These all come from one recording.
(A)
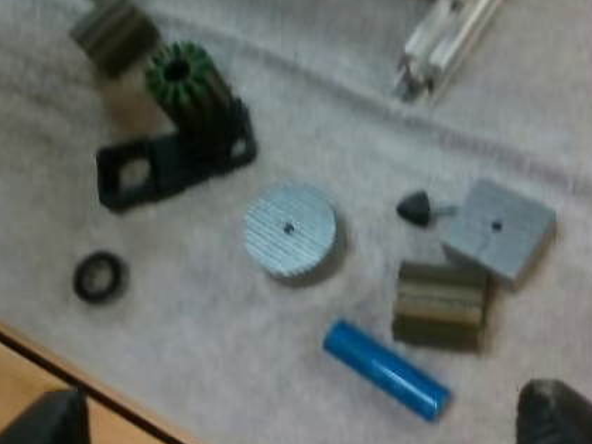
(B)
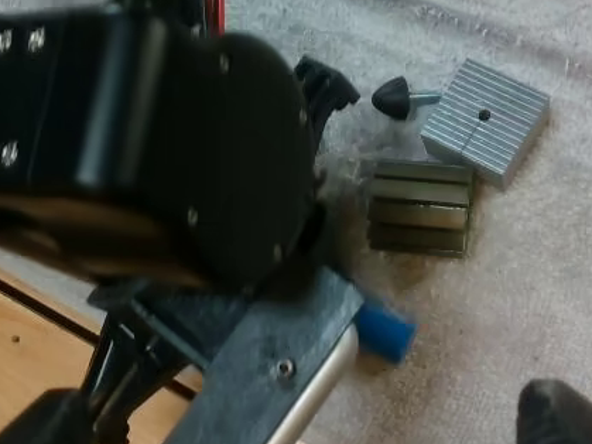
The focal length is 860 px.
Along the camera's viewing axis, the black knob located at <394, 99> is 0.393 metres out.
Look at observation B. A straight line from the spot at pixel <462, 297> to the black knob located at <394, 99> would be 0.094 metres long.
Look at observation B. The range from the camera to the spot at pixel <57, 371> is 0.409 metres.
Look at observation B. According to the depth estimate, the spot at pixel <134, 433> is 0.393 metres from the camera.
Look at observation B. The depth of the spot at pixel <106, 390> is 0.258 metres.
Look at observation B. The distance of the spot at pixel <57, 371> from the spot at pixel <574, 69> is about 0.275 metres.
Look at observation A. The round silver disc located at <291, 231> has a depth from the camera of 0.440 metres.
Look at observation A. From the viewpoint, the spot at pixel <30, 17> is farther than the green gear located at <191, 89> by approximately 0.091 metres.
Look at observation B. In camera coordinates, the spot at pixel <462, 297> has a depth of 0.378 metres.
